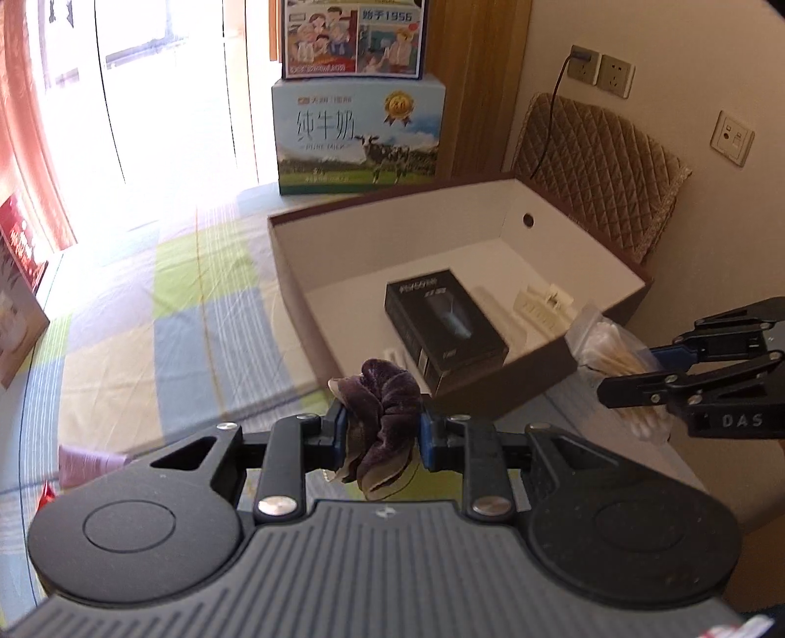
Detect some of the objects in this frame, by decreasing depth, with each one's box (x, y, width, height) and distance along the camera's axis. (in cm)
- brown quilted chair: [513, 93, 178, 170]; 63.5 cm
- white wall socket: [567, 45, 35, 40]; 61.9 cm
- white wall socket: [597, 55, 38, 44]; 56.4 cm
- blue milk carton box: [272, 76, 173, 118]; 54.4 cm
- open white storage box: [269, 175, 382, 244]; 43.2 cm
- black product box: [385, 270, 123, 127]; 34.6 cm

